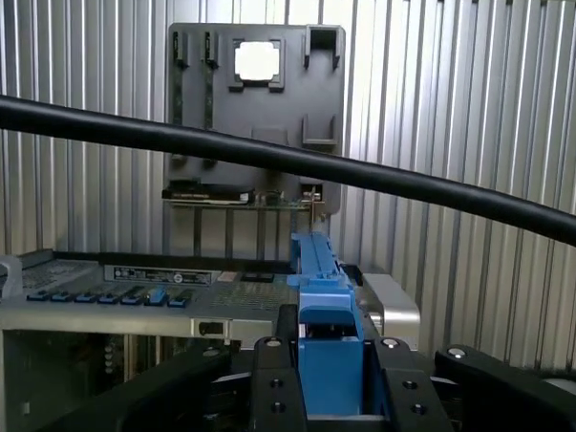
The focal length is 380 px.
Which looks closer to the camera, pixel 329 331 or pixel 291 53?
pixel 329 331

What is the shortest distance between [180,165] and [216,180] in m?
0.046

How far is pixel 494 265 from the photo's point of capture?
0.456m

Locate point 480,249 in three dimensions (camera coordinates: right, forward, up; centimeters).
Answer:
(23.6, 45.5, -4.2)

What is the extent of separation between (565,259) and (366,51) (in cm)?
35.4

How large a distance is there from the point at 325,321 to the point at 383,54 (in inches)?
15.83

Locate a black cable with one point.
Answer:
(294, 161)

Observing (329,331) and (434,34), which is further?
(434,34)

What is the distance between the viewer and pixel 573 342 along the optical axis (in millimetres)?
463

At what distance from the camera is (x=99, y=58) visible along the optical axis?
44.4 centimetres

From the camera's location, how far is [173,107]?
0.425m

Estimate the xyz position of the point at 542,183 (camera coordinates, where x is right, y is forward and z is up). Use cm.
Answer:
(30.8, 44.7, 3.9)

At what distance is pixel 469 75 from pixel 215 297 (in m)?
0.383

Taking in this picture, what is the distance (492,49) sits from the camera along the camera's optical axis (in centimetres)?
43.5

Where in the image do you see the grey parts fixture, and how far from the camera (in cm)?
[257, 110], 43.9 cm

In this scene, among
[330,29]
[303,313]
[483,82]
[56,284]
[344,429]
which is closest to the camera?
[344,429]

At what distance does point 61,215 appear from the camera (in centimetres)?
45.9

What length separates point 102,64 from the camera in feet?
1.457

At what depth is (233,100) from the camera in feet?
1.442
